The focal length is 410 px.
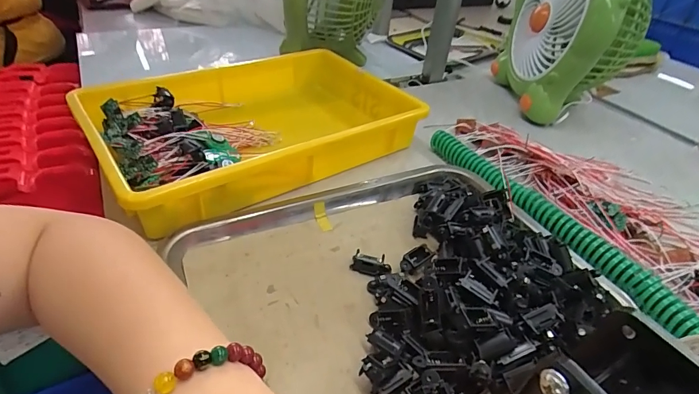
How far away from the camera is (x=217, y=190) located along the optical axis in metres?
0.378

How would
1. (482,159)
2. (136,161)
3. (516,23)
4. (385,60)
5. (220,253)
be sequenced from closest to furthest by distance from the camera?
1. (220,253)
2. (136,161)
3. (482,159)
4. (516,23)
5. (385,60)

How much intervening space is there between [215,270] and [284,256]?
0.200 ft

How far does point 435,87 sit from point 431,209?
418 millimetres

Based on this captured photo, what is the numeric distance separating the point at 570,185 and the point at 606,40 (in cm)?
21.4

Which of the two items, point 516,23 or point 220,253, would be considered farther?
point 516,23

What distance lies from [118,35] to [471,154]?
2.623ft

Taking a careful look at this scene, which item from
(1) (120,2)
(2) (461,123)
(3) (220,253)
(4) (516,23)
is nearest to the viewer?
(3) (220,253)

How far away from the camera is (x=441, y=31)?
690mm

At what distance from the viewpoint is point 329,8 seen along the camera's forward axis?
651 millimetres

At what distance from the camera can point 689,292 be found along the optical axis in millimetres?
365

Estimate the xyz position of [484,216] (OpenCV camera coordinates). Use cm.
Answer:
(12.6, 1.8, 37.8)

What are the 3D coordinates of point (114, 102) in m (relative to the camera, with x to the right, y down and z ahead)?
(-0.267, -0.107, 0.462)

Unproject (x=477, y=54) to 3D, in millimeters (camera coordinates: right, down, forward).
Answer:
(283, -315, 898)

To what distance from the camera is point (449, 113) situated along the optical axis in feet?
2.331

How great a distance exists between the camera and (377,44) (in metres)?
0.905

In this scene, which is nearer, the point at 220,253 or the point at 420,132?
the point at 220,253

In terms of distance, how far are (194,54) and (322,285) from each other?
2.713ft

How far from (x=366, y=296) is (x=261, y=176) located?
159 mm

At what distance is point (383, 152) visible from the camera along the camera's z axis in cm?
52.4

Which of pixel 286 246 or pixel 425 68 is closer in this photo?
pixel 286 246

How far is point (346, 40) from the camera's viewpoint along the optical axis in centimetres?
71.6

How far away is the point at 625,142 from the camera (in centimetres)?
62.6
